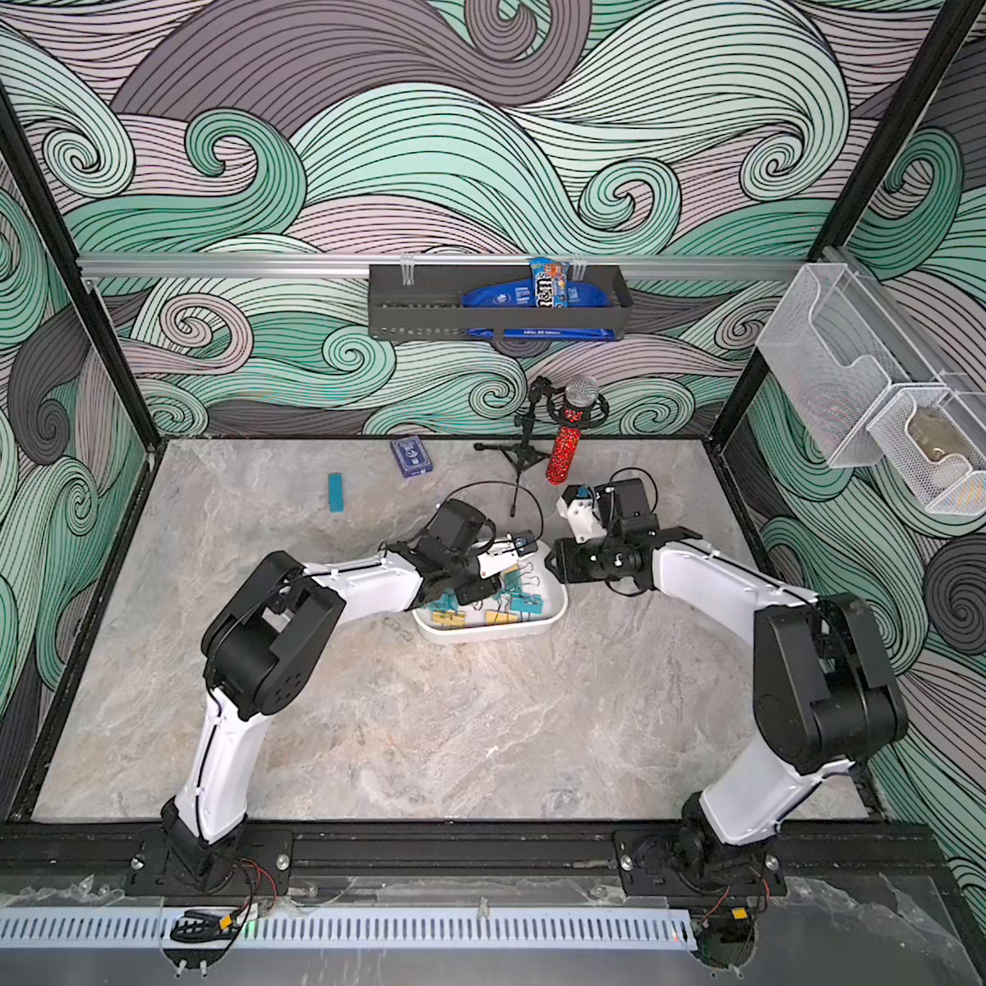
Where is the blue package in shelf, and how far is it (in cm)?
(508, 293), 94.9 cm
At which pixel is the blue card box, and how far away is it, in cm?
(412, 458), 118.0 cm
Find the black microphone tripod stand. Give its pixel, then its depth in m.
(545, 403), 0.972 m
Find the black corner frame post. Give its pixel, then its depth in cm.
(938, 51), 74.2 cm
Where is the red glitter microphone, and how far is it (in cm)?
(581, 395), 92.4 cm
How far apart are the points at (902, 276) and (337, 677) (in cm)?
97.9
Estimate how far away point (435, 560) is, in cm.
78.5
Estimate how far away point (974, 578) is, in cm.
71.3
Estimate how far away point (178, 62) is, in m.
0.779
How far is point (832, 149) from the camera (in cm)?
85.0
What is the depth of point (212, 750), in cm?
58.7
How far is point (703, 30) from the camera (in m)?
0.761
